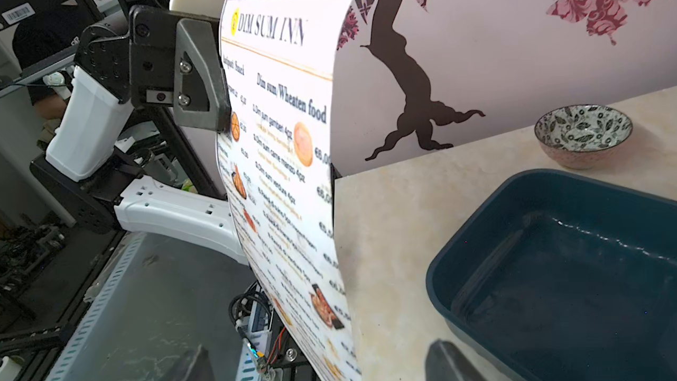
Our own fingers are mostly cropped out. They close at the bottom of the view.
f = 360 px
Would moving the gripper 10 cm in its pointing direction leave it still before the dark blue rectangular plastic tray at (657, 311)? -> Yes.
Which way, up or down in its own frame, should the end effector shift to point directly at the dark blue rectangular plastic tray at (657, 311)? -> Down.
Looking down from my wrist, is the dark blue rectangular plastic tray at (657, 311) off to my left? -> No.
